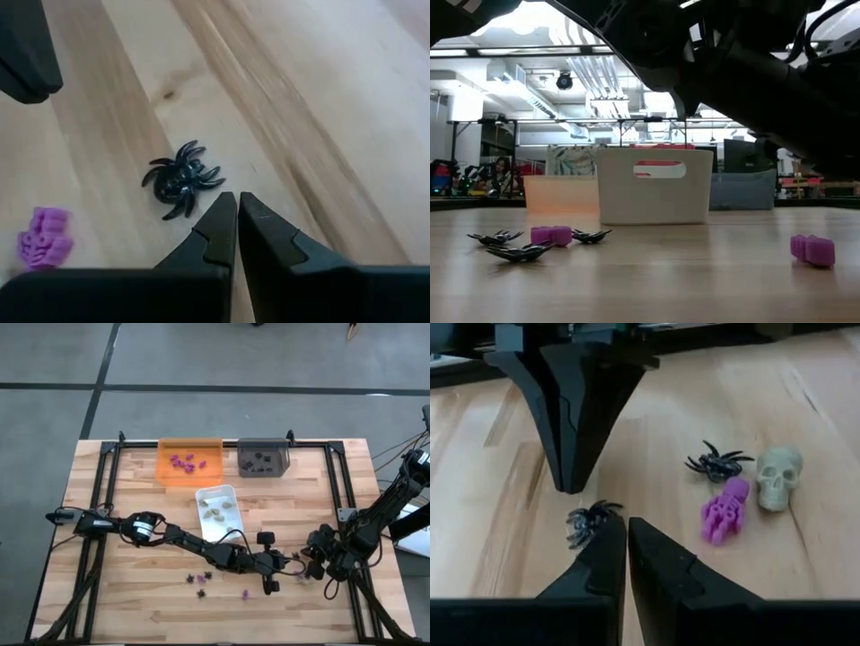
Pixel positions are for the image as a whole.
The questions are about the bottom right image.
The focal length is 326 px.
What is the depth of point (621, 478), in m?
0.183
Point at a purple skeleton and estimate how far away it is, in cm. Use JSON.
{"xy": [725, 509], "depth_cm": 14.5}
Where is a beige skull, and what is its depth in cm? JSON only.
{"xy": [778, 476], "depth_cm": 14.6}
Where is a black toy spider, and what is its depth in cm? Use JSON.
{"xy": [590, 521], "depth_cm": 16.4}
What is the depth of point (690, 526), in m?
0.154
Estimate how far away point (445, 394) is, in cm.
29.4
